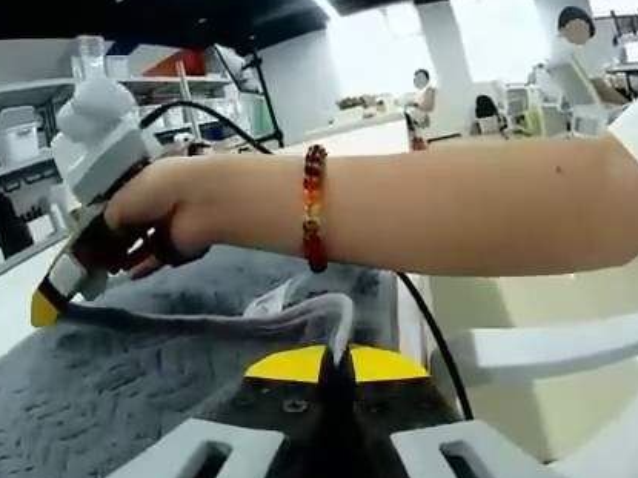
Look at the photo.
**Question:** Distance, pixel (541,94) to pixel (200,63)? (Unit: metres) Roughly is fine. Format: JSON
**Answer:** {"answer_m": 4.72}

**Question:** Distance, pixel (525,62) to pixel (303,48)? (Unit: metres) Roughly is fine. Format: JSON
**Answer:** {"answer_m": 4.14}

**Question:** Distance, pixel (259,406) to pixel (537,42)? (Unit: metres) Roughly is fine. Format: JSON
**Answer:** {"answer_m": 6.71}

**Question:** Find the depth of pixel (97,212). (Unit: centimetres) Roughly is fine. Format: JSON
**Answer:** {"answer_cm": 19}

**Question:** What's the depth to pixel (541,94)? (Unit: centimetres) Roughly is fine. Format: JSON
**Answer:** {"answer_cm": 300}

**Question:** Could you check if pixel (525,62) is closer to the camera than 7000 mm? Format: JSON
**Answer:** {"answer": true}

